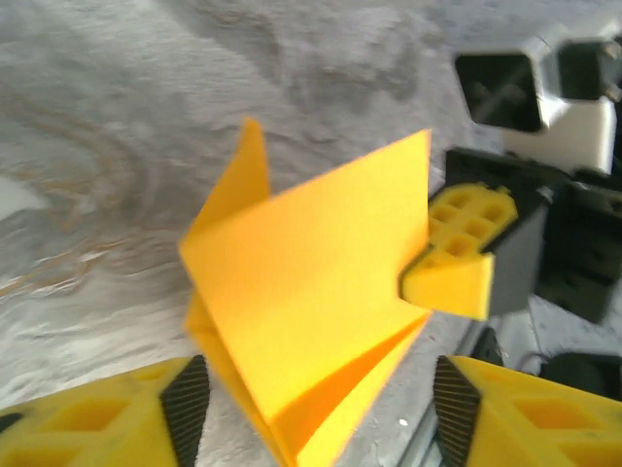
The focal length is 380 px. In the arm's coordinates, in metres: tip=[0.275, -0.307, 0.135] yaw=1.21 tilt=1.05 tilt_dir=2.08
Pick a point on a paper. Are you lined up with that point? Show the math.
Paper: at (301, 321)
Going straight down, the gripper lands at: (120, 360)
Gap right in the picture ≈ 0.028 m
Gap up in the picture ≈ 0.016 m
Picture right, in the arm's axes = (cos(yaw), sin(yaw)) = (cos(1.21), sin(1.21)) = (0.353, 0.936)
Picture up, in the arm's axes = (-sin(yaw), cos(yaw)) = (-0.936, 0.353)
Move = gap right × picture right + gap up × picture up = 0.028 × (0.353, 0.936) + 0.016 × (-0.936, 0.353) = (-0.005, 0.032) m
Goal = tip + move = (0.275, -0.307) + (-0.005, 0.032) = (0.270, -0.275) m
Length of the move = √((-0.005)² + 0.032²) = 0.032 m
Lined up (within 0.02 m)? 0.032 ≥ 0.02, so no
